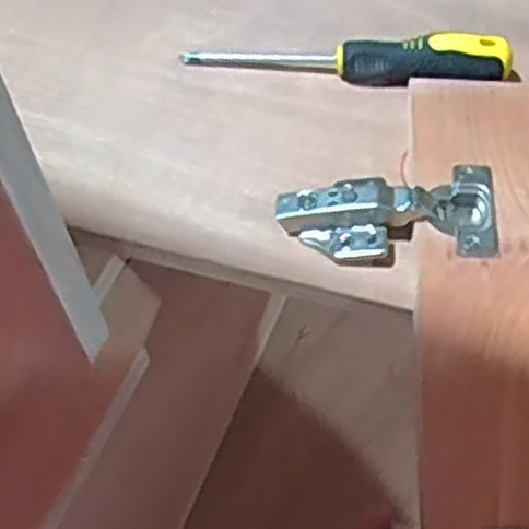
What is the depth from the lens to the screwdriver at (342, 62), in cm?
54.4
